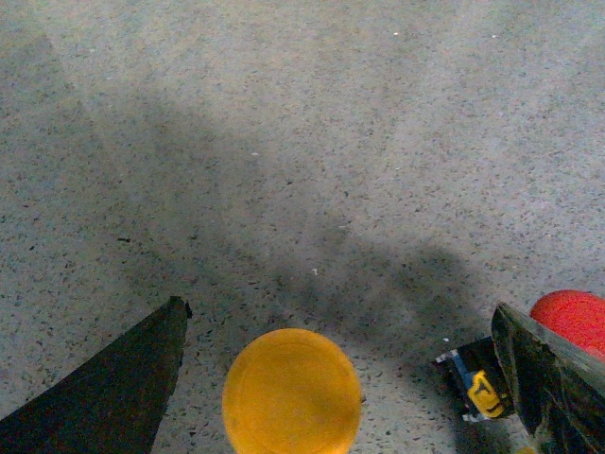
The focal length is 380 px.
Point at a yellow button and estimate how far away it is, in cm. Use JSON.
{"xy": [291, 392], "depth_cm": 9.8}
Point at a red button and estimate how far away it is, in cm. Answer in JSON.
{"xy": [572, 321], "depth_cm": 11.7}
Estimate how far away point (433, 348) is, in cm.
18.7
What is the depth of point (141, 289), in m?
0.189
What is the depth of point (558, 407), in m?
0.076
